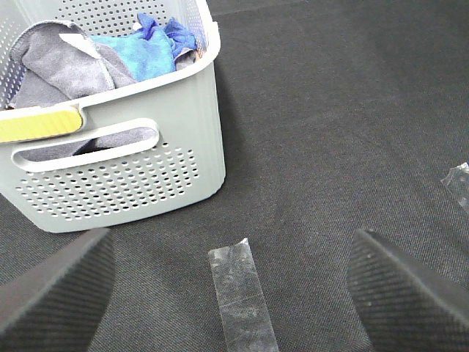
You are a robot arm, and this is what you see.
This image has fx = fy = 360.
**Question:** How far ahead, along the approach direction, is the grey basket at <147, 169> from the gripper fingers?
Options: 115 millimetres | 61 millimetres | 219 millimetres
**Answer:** 219 millimetres

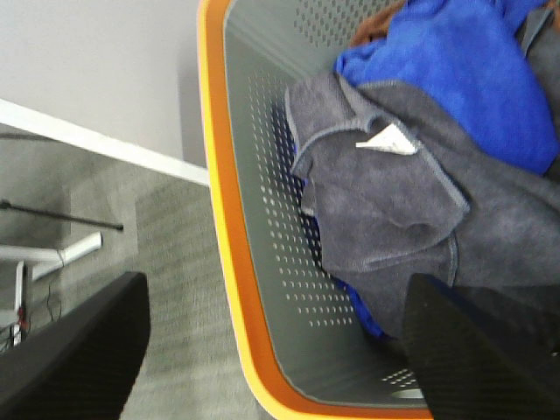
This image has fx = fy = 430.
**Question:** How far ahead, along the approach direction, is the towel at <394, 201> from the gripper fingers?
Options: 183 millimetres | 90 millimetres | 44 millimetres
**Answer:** 183 millimetres

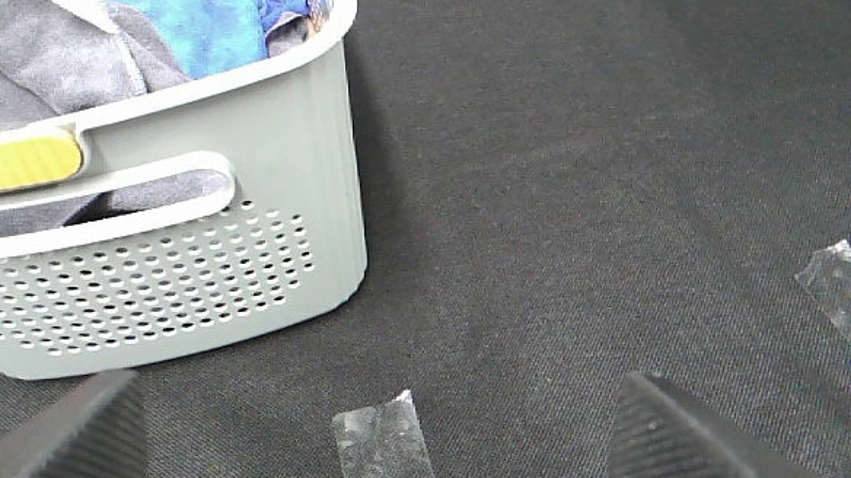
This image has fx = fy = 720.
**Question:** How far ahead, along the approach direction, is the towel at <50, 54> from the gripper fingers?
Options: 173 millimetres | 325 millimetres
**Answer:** 325 millimetres

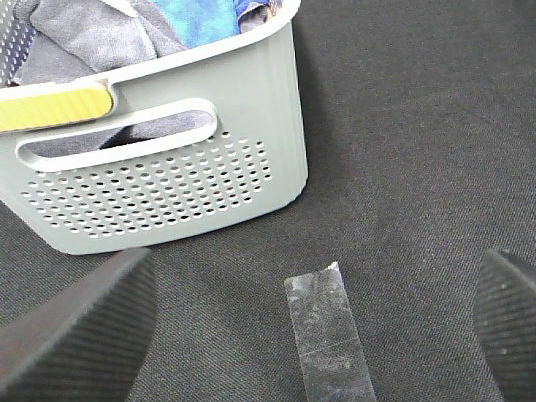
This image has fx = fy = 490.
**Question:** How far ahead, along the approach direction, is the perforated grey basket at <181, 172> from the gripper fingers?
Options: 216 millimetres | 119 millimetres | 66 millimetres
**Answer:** 216 millimetres

